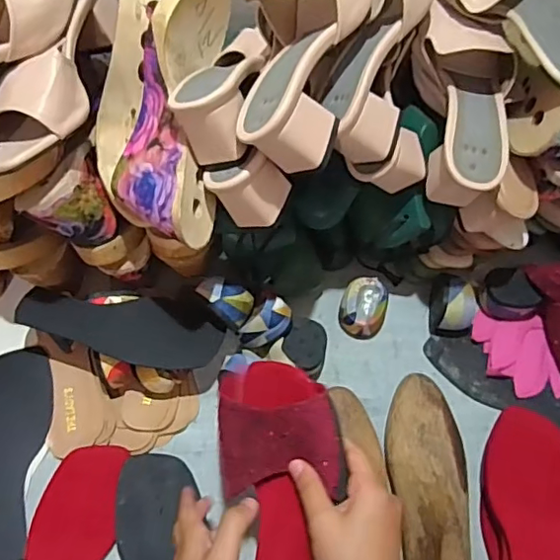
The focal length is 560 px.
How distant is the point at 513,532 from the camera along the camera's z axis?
1.667 ft

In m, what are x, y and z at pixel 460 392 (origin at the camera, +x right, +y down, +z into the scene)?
(0.192, 0.120, 0.605)

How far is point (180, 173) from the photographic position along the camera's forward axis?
45.7cm

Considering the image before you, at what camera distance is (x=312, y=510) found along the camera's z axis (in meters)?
0.389

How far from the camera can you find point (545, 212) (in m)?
0.607

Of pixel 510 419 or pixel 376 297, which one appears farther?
pixel 376 297

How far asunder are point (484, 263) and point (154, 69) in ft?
1.393

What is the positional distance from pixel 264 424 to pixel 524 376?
329 mm

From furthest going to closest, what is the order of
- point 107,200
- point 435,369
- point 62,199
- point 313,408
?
1. point 435,369
2. point 107,200
3. point 62,199
4. point 313,408

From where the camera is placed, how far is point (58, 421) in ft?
1.870

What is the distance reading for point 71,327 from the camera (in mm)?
571

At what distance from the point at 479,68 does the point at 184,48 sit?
285mm

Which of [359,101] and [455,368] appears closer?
[359,101]

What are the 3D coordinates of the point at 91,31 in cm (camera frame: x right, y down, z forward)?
(-17.8, -23.4, 52.9)

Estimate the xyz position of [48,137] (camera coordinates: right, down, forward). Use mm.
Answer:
(-181, -111, 438)

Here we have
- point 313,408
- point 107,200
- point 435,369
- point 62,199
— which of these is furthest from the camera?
point 435,369

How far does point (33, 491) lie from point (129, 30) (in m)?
0.444

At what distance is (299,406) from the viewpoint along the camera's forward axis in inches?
16.85

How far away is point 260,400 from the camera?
44.2 centimetres

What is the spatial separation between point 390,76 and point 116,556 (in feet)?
1.691

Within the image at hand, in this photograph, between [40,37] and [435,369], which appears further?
[435,369]

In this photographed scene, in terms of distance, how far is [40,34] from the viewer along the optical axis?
1.523 feet

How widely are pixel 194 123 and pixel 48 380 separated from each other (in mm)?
320
